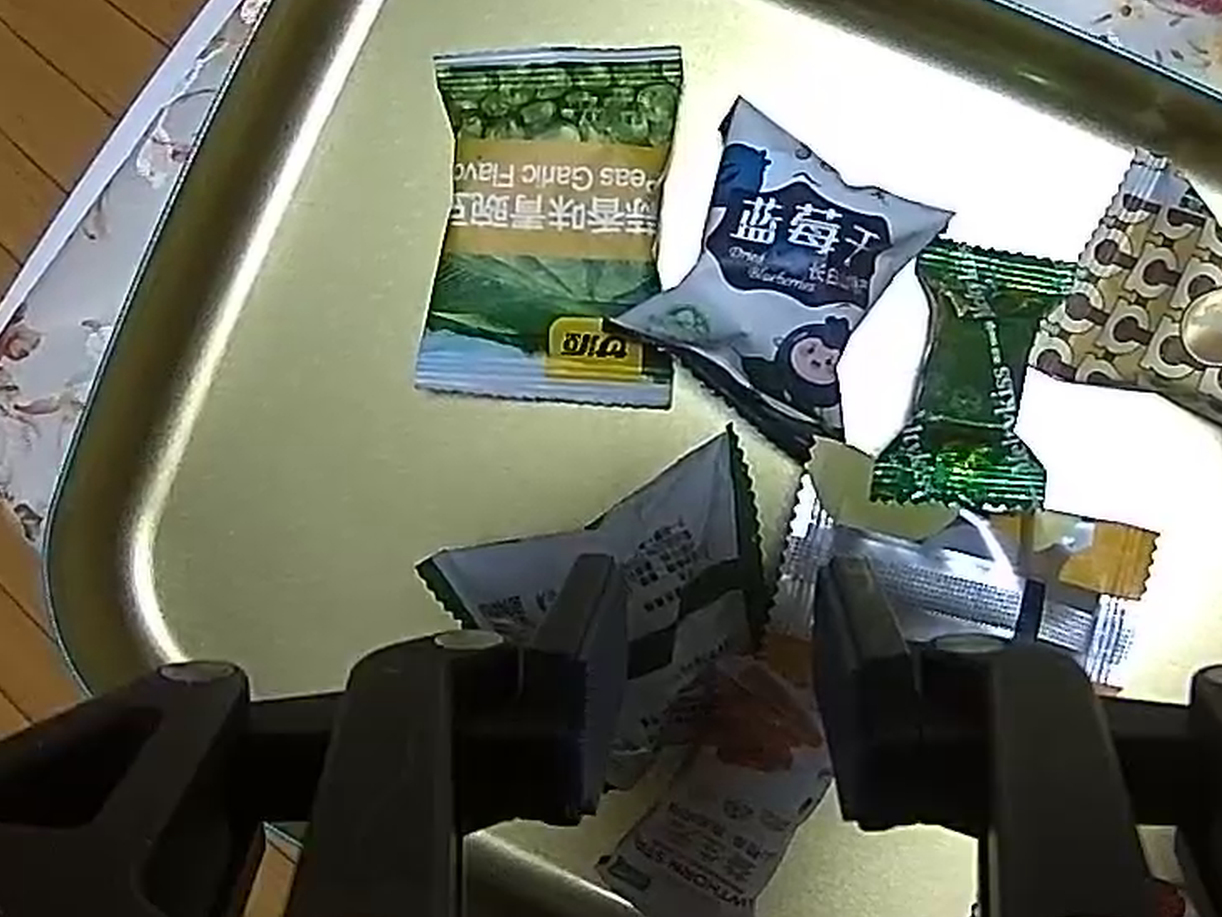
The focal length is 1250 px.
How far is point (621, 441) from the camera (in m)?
0.246
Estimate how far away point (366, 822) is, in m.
0.072
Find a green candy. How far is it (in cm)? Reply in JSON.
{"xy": [970, 386], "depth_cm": 23.8}
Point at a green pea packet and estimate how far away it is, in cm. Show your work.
Pixel: (553, 244)
Endpoints: (543, 400), (555, 49)
Size in the image = √((555 - 543)² + (400 - 49)²) = 351 px
Actual size ≈ 7.1 cm
Distance = focal length × actual size / size in the image = 1250 × 7.1 / 351 = 25.3 cm
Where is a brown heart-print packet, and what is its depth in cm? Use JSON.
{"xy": [1221, 336], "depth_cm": 23.7}
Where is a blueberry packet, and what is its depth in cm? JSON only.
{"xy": [803, 253], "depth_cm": 22.8}
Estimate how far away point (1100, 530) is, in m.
0.233
